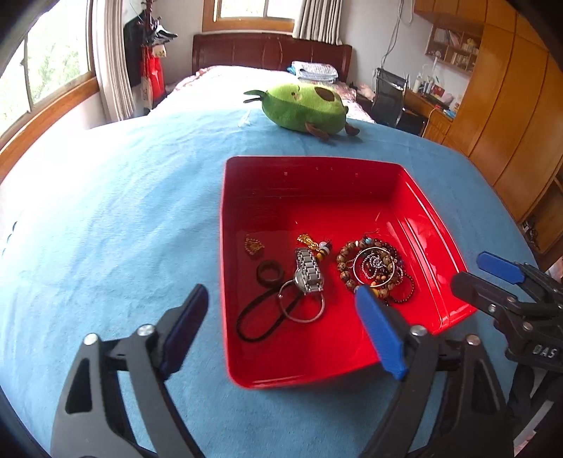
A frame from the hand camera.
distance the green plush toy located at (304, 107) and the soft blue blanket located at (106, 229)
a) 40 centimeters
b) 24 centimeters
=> a
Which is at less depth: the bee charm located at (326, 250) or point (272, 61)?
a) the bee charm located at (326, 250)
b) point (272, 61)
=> a
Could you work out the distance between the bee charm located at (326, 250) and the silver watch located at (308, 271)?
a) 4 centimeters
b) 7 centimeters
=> a
